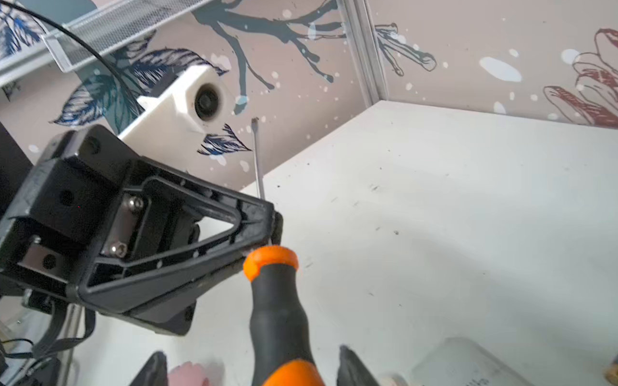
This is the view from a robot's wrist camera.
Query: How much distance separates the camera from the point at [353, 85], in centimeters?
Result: Its depth is about 77.2 cm.
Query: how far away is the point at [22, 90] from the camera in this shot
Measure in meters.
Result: 0.467 m, roughly.
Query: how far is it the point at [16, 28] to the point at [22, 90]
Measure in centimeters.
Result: Close to 9.2 cm.
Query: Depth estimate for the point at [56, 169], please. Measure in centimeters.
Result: The camera is 12.2 cm from the point at [56, 169].
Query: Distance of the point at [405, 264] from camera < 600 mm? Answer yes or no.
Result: Yes
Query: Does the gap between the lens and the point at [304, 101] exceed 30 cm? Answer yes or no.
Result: Yes
